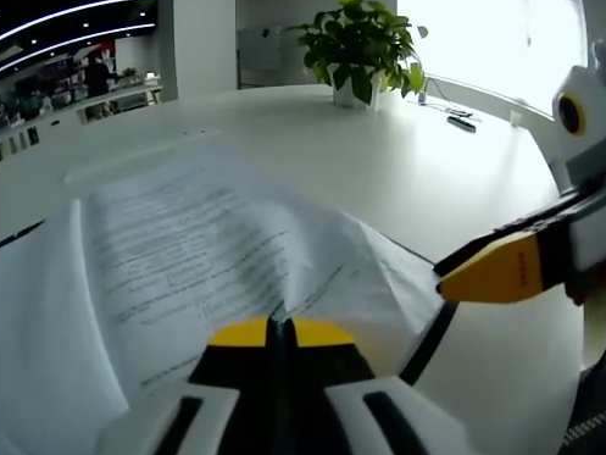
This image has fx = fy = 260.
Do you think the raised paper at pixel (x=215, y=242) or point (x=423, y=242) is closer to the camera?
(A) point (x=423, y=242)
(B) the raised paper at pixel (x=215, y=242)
B
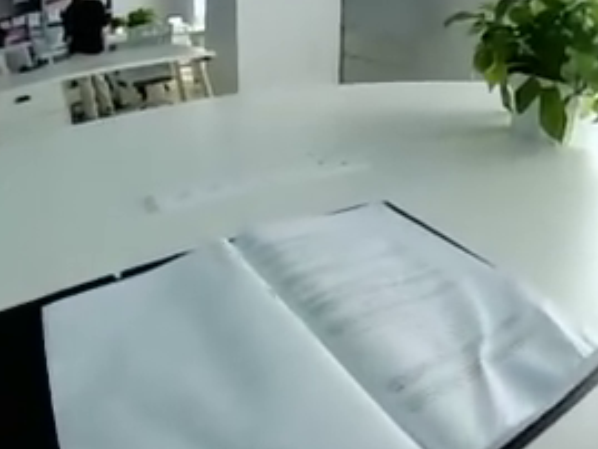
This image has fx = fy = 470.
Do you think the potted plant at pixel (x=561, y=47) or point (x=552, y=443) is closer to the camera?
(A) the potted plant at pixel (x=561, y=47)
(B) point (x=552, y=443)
B
